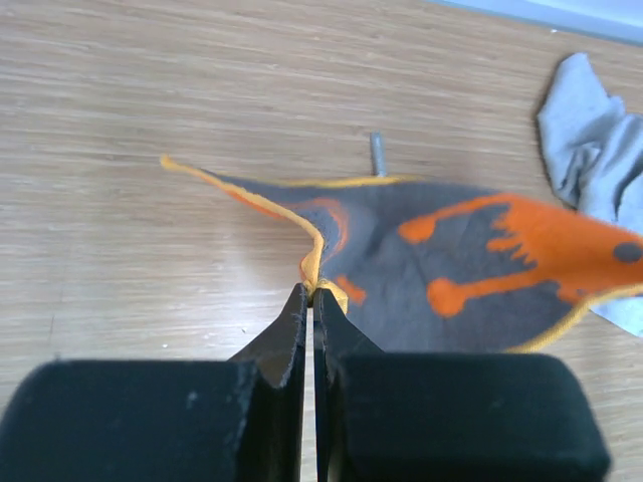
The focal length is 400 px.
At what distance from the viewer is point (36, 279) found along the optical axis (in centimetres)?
36.9

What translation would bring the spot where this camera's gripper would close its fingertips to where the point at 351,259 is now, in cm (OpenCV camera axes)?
(3.6, 0.0, 29.8)

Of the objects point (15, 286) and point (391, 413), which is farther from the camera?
point (15, 286)

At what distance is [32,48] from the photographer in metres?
0.362

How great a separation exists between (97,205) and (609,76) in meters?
0.690

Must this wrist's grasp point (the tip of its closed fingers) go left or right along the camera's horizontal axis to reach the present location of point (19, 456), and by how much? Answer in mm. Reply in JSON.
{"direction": "left", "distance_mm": 19}

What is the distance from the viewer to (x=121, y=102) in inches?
15.12

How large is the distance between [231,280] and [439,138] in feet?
0.994

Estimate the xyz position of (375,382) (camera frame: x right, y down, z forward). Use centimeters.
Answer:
(0.4, 1.2, 3.3)

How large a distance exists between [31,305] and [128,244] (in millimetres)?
102

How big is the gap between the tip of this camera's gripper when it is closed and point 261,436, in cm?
10.7

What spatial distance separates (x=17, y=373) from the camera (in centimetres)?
36.7

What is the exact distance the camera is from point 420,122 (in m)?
0.479

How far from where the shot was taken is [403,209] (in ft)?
1.520

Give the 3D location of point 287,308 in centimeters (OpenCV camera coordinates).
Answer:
(-1.0, 1.9, 11.4)

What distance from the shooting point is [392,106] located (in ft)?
1.533

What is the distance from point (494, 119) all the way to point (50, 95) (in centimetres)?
50.1

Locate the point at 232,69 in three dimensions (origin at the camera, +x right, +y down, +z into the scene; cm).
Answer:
(-9.5, -18.3, 41.3)

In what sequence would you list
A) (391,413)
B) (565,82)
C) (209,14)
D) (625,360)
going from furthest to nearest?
(625,360), (565,82), (209,14), (391,413)

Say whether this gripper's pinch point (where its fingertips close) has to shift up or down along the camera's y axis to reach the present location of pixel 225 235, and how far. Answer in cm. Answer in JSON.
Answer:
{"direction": "up", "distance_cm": 2.6}

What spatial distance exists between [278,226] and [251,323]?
0.110m

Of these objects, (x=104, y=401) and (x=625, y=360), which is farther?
(x=625, y=360)

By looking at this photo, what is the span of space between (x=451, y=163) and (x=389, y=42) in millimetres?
163

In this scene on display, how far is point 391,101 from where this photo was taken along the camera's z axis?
467mm

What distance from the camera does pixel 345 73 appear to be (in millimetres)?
449

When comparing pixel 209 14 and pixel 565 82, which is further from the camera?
pixel 565 82

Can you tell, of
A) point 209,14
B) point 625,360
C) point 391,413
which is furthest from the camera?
point 625,360
